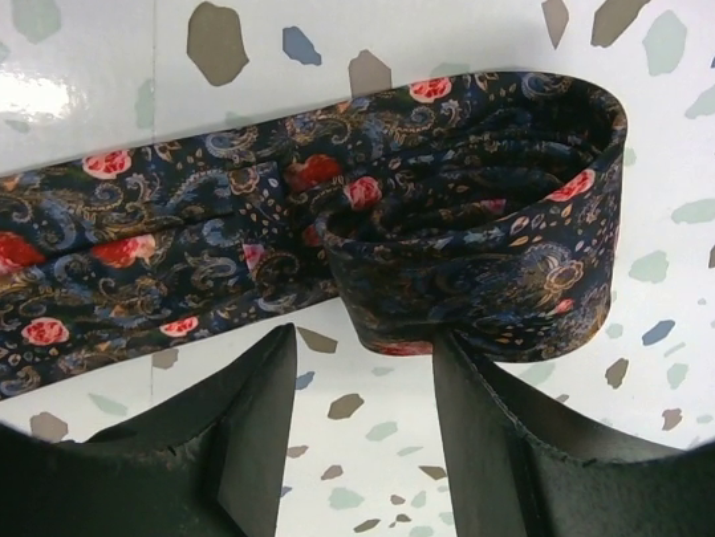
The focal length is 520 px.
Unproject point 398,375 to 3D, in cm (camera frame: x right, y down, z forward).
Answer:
(1.6, 4.3, 20.6)

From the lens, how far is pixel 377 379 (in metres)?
0.205

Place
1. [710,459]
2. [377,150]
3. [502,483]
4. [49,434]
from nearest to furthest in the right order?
[710,459] < [502,483] < [377,150] < [49,434]

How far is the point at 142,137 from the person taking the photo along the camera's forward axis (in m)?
0.138

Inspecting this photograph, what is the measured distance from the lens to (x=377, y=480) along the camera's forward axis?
242mm

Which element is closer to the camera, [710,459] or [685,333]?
[710,459]

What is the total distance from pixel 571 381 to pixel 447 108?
0.483ft

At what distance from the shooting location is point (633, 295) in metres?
0.209

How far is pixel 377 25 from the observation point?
0.441 feet

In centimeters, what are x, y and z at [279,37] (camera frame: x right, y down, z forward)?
(-2.0, -5.8, 13.1)

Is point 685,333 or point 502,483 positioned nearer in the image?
point 502,483

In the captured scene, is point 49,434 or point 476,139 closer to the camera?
point 476,139

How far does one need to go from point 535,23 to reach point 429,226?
2.46 inches

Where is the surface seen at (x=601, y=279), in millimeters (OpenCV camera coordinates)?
(64, 3, 135)

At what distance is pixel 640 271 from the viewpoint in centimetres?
20.2

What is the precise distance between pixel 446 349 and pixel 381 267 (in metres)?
0.025

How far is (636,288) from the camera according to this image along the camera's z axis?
207 mm

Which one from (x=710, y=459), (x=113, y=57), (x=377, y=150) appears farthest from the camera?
(x=377, y=150)

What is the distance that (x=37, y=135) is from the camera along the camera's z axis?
13.2 cm

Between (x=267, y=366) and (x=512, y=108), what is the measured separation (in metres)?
0.098

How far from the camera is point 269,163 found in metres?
0.137

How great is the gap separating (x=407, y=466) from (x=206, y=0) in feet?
0.667

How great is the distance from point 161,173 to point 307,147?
0.039 m
